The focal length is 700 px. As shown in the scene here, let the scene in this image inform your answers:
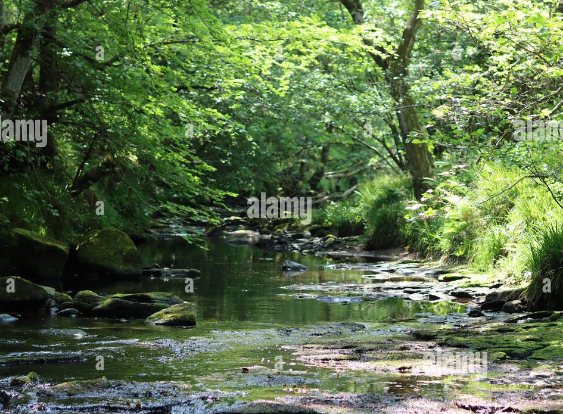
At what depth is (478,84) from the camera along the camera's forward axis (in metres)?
10.8

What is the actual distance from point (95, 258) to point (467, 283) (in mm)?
7283

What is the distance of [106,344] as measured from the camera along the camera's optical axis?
7.09 m

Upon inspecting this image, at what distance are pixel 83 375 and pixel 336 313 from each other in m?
4.52

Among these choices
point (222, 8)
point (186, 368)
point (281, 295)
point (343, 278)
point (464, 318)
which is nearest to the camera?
point (186, 368)

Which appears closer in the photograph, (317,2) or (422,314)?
(422,314)

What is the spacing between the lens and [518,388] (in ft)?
17.0

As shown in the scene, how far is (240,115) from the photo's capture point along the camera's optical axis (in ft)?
72.6

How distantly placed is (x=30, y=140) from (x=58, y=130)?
128 centimetres

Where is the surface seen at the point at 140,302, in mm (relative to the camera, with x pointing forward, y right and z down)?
(9463, -1908, 1302)

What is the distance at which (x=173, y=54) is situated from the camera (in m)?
12.0

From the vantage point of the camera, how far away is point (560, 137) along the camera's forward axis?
11116 mm

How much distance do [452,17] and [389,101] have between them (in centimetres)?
865

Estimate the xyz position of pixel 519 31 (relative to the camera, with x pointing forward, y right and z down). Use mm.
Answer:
(7672, 2575, -1890)

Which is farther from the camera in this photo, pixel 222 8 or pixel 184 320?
pixel 222 8

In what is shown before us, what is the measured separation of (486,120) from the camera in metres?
9.70

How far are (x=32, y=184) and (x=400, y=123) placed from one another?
9.40 m

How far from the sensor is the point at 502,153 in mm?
9359

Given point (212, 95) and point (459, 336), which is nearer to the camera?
point (459, 336)

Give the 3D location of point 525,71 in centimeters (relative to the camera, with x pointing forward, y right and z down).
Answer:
(911, 314, -174)

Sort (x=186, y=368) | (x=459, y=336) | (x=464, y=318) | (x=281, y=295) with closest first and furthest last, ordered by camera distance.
(x=186, y=368)
(x=459, y=336)
(x=464, y=318)
(x=281, y=295)

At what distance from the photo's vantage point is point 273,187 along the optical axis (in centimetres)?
3180

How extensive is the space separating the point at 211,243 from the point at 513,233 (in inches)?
526
